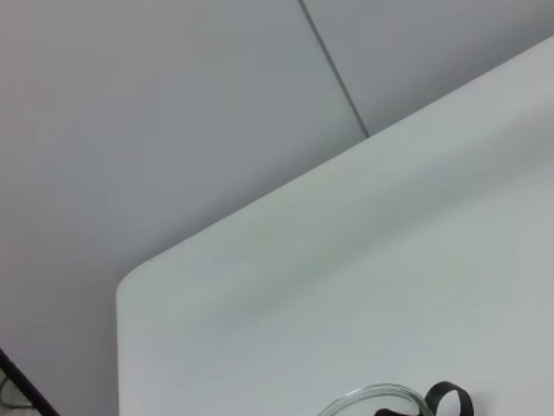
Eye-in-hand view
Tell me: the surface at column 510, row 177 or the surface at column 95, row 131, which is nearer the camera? The surface at column 510, row 177
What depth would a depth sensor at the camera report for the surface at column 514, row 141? 677 mm
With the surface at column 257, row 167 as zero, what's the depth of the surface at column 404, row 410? -372 mm
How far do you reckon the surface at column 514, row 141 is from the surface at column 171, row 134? 295 mm
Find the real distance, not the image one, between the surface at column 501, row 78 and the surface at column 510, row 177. 159 mm
